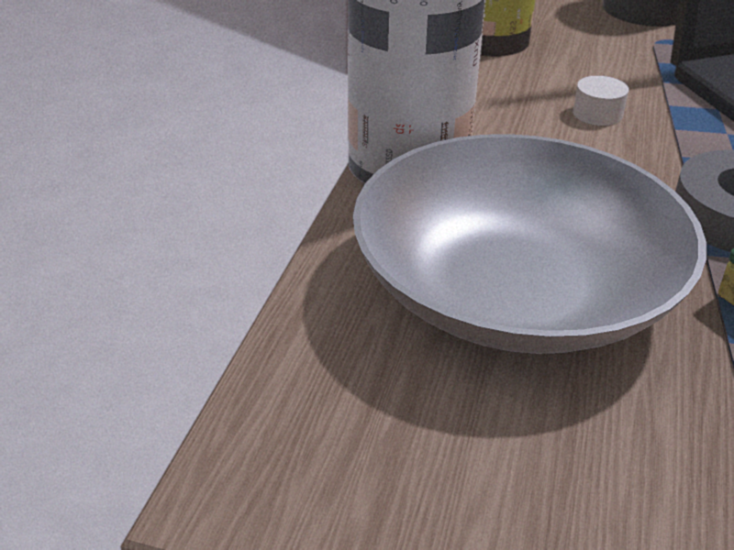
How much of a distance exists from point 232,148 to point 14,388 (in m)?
0.710

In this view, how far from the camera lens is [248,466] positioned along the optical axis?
320mm

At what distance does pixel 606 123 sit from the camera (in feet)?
1.713

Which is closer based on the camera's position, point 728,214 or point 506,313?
point 506,313

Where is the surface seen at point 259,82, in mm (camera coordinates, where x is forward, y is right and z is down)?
(2004, -245, -439)

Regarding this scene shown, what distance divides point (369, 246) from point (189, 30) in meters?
1.995

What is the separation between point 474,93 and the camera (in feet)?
1.454

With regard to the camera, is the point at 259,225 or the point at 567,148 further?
the point at 259,225

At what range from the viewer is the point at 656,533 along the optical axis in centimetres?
29.9

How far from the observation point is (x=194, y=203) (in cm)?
161.1

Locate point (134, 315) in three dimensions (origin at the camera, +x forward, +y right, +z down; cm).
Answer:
(136.6, -36.1, 6.3)

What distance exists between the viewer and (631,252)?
0.404m

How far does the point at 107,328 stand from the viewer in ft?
4.402

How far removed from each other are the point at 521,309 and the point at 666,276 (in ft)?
0.207

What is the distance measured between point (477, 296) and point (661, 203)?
0.096 metres

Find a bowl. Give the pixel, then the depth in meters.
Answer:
(528,242), 0.423 meters

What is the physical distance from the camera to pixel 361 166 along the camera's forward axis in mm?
458
